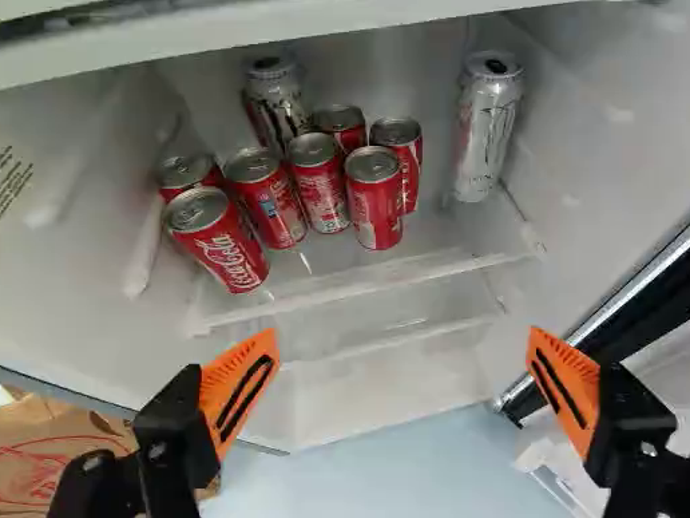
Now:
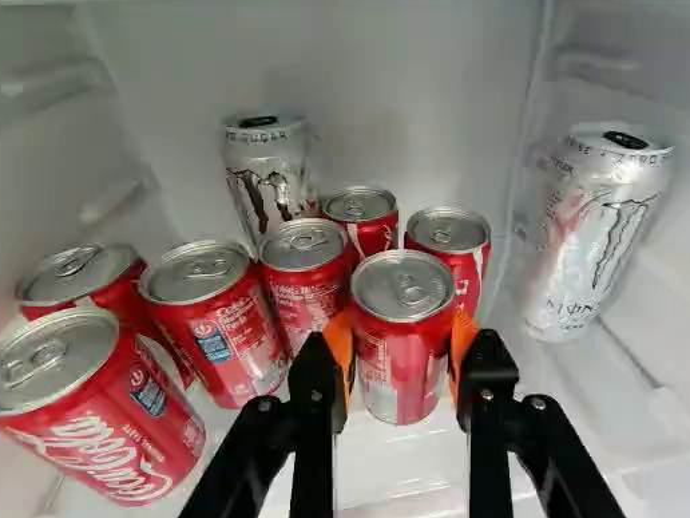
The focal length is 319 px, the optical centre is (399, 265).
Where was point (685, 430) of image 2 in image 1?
[535, 243]
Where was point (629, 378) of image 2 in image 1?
[513, 220]
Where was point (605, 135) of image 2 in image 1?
[486, 64]
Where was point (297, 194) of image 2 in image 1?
[298, 113]
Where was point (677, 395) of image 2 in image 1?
[534, 224]
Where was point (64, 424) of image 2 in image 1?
[216, 237]
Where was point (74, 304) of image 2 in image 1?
[193, 186]
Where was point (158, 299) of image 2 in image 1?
[237, 180]
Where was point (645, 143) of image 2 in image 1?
[506, 69]
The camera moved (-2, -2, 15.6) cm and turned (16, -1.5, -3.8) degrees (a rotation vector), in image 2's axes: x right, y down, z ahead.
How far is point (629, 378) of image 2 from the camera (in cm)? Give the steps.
In image 1: (513, 220)
Lens distortion: small
Corrected for the turn = (513, 220) rotated by (-16, 1.5, 3.8) degrees = (523, 318)
Shift in x = 523 - 629 = -106 px
Pixels from centre = 523 - 399 = 124 px
Depth = (focal length * move right - pixels from centre * move ahead) / shift = (319 * (-2) - 124 * 15.6) / (-106) = (-638 - 1934.4) / (-106) = -2572.4 / (-106) = 24.3 cm
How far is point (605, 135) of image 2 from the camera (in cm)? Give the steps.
In image 1: (486, 64)
Lens distortion: small
Corrected for the turn = (486, 64) rotated by (-16, 1.5, 3.8) degrees = (493, 177)
Shift in x = 493 - 605 = -112 px
Pixels from centre = 493 - 399 = 94 px
Depth = (focal length * move right - pixels from centre * move ahead) / shift = (319 * (-2) - 94 * 15.6) / (-112) = (-638 - 1466.4) / (-112) = -2104.4 / (-112) = 18.8 cm
